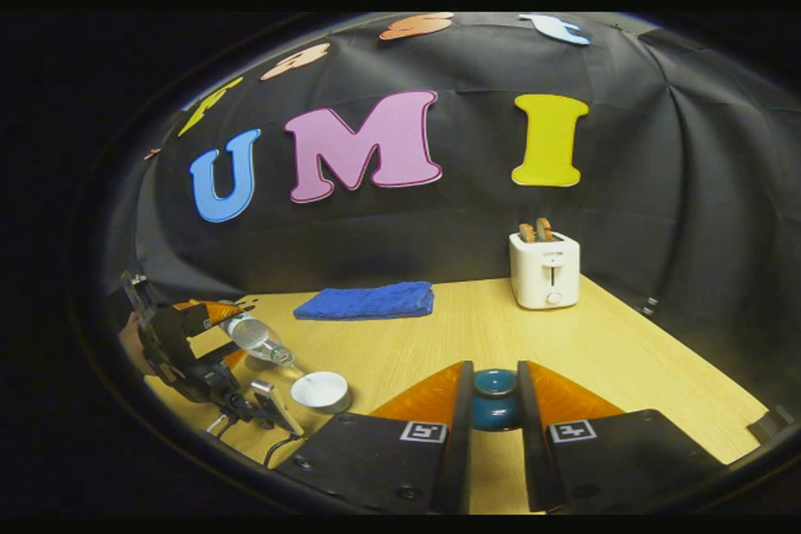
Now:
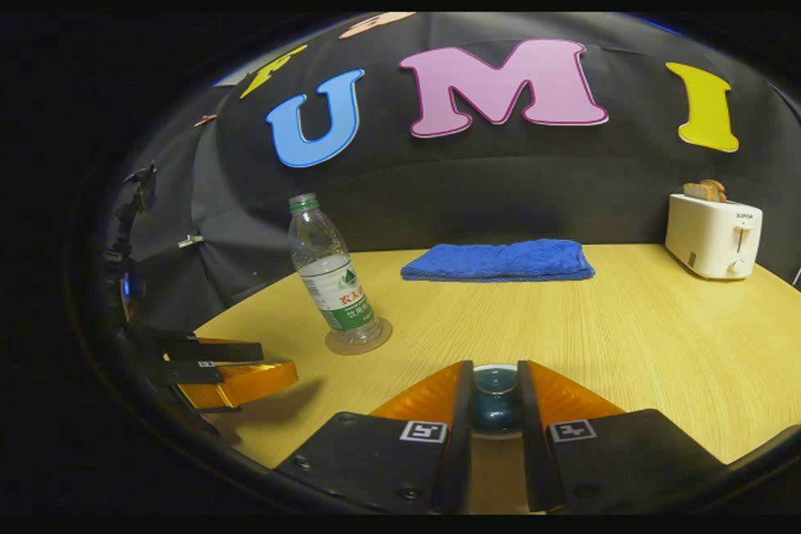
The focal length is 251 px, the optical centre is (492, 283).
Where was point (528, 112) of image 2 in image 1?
[375, 177]
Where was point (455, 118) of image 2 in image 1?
[321, 185]
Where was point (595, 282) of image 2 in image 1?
[430, 318]
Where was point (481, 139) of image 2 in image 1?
[341, 202]
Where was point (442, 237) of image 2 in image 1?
[330, 280]
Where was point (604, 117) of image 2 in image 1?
[438, 174]
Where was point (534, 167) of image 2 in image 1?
[385, 224]
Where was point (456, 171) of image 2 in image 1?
[331, 230]
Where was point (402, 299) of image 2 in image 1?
[293, 336]
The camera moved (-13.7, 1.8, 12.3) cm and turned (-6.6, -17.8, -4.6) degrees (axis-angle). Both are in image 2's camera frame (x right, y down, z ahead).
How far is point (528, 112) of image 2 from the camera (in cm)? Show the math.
In image 1: (375, 177)
Lens distortion: too large to triangulate
Depth by eye ≈ 31.8 cm
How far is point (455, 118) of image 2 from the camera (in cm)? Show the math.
In image 1: (321, 185)
Lens distortion: too large to triangulate
Depth by eye ≈ 34.3 cm
